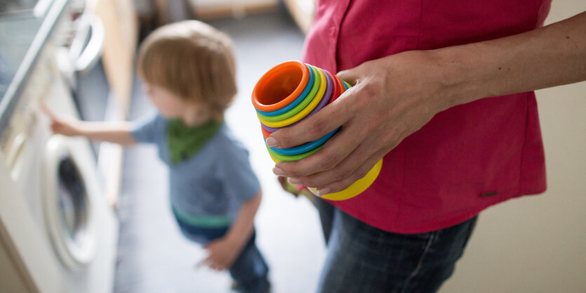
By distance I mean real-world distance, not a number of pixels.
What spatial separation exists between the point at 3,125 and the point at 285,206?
1.33 meters

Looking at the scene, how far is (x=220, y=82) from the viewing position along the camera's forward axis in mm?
1116

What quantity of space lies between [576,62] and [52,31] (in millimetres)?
1193

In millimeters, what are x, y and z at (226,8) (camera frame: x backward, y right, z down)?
(-3891, -647, -1343)

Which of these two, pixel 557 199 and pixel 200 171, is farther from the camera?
pixel 200 171

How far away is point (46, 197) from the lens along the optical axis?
3.11 ft

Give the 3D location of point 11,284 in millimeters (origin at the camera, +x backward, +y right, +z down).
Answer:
(-750, -527, 258)

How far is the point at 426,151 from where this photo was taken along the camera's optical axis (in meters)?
0.59

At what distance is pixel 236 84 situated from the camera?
1169 mm

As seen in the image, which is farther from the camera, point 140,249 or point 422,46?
point 140,249

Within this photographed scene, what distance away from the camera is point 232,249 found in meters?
1.07

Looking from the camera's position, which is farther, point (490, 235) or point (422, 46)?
point (490, 235)

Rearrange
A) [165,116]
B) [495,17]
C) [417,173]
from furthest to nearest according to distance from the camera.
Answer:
[165,116] > [417,173] > [495,17]

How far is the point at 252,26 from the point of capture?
12.0 ft

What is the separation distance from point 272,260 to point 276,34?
2.30 metres

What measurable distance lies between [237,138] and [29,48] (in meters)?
0.56

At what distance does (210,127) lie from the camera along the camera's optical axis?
1108mm

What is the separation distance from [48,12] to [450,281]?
4.39 feet

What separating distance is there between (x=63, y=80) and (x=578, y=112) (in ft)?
4.44

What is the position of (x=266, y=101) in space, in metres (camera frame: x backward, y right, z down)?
(-0.50, -0.03, -0.06)

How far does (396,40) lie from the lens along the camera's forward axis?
1.72ft

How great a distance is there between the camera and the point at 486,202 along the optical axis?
2.12 ft

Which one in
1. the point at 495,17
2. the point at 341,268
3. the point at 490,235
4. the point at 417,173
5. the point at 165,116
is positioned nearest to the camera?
the point at 495,17
